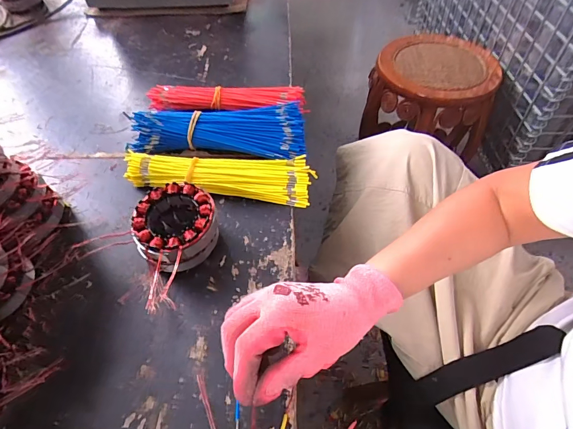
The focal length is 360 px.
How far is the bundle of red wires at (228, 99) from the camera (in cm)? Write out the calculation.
Opposite edges: (146, 96), (305, 99)
Real size ≈ 25.2 cm
Apparent size = sqrt((305 - 146)^2 + (99 - 96)^2) = 159 px
Depth = focal length * real size / apparent size = 360 * 25.2 / 159 = 57.1 cm
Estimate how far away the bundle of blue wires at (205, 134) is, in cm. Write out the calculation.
Opposite edges: (131, 129), (304, 129)
Real size ≈ 25.1 cm
Apparent size = 304 - 131 = 173 px
Depth = focal length * real size / apparent size = 360 * 25.1 / 173 = 52.2 cm
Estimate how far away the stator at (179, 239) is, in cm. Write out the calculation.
Opposite edges: (173, 182), (173, 308)
Real size ≈ 14.1 cm
Apparent size = 308 - 182 = 126 px
Depth = focal length * real size / apparent size = 360 * 14.1 / 126 = 40.3 cm
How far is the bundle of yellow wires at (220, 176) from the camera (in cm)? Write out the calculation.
Opposite edges: (125, 170), (318, 176)
Real size ≈ 25.7 cm
Apparent size = sqrt((318 - 125)^2 + (176 - 170)^2) = 193 px
Depth = focal length * real size / apparent size = 360 * 25.7 / 193 = 47.9 cm
